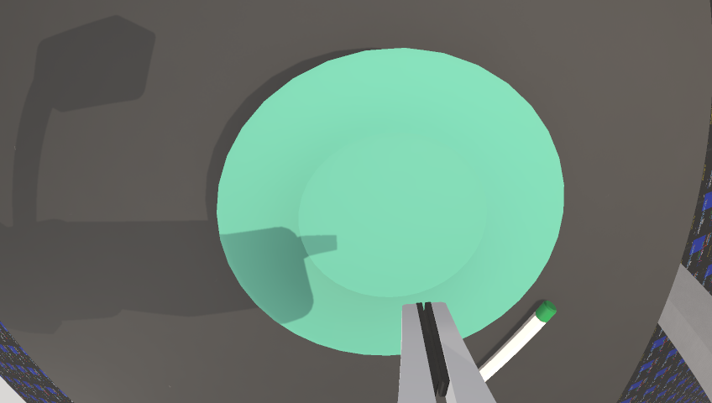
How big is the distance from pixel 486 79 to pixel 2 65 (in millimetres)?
248

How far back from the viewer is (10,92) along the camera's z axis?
123 mm

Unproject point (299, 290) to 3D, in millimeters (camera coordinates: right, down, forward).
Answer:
(-27, 42, 163)

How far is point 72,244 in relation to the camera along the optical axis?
0.168 meters

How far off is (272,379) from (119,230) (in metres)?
0.139

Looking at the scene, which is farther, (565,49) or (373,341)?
(373,341)

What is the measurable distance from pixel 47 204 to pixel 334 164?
0.179 meters

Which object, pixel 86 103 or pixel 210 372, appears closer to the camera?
pixel 86 103

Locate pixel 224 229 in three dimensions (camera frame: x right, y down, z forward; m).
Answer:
(-0.056, 0.012, 0.141)

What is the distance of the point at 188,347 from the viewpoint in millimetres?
204

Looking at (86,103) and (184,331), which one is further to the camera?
(184,331)

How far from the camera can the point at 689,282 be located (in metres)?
0.971

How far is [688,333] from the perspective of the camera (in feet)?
2.728

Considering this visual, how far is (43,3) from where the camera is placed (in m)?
0.104

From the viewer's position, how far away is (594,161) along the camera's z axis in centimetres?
14.2

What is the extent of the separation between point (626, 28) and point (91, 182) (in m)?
0.273

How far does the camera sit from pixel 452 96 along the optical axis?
119mm
